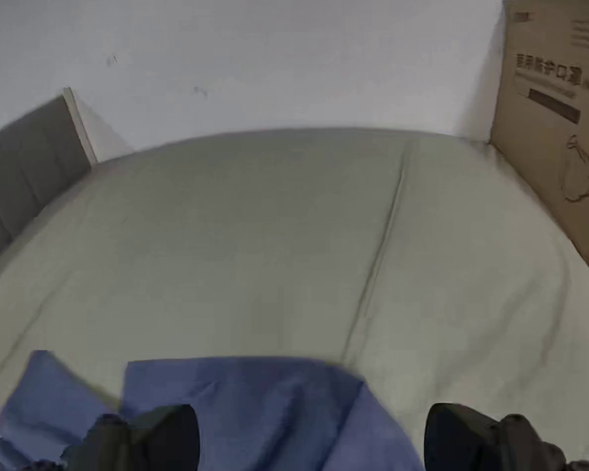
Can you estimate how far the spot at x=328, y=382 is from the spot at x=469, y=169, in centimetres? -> ~57.0cm
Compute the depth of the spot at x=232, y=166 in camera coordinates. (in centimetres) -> ~64.6cm
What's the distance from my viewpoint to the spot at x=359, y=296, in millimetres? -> ~298mm
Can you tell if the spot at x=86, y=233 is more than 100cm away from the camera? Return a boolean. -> false
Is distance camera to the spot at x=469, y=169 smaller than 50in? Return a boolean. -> true
